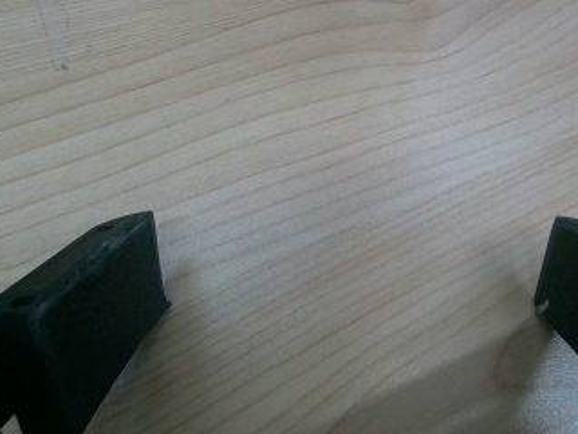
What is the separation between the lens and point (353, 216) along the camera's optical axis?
10.7 centimetres

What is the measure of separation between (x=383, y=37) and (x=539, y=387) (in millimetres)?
116

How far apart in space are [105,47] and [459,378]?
0.484ft

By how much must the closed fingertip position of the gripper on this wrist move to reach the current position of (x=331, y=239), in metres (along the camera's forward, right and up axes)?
(-0.008, -0.005, 0.002)

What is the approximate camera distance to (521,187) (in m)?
0.11

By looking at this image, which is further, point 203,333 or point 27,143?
point 27,143

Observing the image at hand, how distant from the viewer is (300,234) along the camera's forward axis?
10.6 cm

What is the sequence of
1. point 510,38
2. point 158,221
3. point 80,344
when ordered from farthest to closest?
point 510,38 > point 158,221 > point 80,344

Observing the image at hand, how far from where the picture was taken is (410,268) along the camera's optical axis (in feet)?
0.33

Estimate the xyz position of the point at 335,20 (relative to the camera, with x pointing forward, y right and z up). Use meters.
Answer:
(0.139, 0.017, 0.070)

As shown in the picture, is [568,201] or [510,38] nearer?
[568,201]

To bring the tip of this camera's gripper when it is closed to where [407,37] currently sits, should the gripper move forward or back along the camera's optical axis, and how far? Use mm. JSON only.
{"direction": "forward", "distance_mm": 21}

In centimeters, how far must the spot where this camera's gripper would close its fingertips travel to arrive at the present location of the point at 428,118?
4.7

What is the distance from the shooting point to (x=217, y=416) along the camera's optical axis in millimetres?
88

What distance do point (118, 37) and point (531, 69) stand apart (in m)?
0.14

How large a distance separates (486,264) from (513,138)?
43mm

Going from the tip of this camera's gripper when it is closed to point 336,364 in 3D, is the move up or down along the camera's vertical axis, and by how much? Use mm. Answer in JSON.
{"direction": "down", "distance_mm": 27}

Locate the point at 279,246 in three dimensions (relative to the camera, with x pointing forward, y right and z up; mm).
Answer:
(105, -2, -8)

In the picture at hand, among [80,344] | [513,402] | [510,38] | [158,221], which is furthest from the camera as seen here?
[510,38]

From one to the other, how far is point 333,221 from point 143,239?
1.95 inches

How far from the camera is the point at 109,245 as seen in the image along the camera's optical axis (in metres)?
0.07

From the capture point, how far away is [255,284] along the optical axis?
10.1 cm

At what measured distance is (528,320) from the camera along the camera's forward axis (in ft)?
0.30

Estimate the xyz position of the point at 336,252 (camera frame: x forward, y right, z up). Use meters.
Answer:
(0.103, 0.013, -0.009)

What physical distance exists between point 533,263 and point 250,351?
7.6 cm

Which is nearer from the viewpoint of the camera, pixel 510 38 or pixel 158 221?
pixel 158 221

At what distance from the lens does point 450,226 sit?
0.10 m
